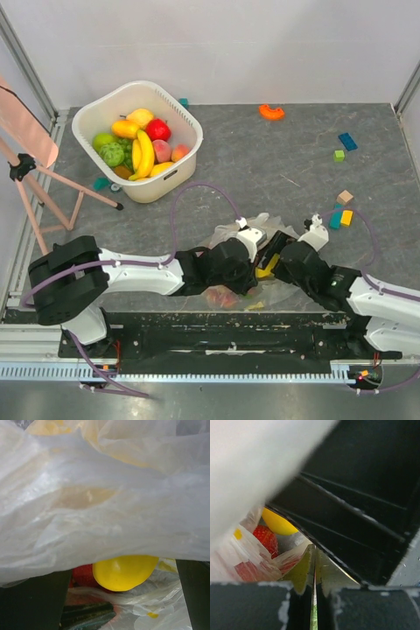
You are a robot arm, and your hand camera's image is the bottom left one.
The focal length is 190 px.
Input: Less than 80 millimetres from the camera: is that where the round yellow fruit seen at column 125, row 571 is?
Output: Nope
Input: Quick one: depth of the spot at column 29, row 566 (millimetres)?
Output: 105
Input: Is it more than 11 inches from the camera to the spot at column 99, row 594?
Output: Nope
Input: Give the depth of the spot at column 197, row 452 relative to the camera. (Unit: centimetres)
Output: 12.6
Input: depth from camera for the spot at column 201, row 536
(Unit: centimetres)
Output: 11.6
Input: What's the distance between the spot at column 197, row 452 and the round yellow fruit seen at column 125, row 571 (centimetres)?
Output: 9.9
